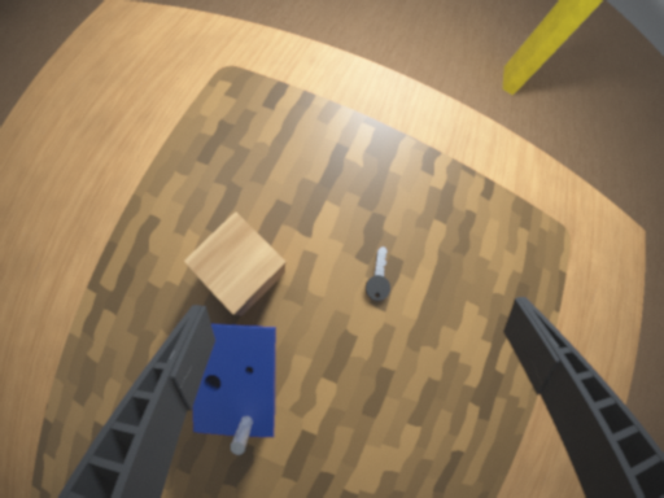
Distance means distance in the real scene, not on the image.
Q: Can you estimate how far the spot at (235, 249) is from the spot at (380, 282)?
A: 0.11 metres
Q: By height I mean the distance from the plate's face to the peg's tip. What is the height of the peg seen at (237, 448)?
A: 0.04 metres
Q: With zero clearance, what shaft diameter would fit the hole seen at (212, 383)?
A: 0.01 metres
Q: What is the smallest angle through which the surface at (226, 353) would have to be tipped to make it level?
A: 0°
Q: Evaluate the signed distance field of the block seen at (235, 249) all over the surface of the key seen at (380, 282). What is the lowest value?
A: 0.06 metres
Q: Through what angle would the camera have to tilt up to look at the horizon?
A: 75°
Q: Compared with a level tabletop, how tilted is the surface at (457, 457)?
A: 0°
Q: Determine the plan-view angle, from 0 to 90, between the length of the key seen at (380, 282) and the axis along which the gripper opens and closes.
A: 71°
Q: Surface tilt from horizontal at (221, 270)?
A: 0°
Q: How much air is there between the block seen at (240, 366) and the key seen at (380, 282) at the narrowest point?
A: 0.07 metres
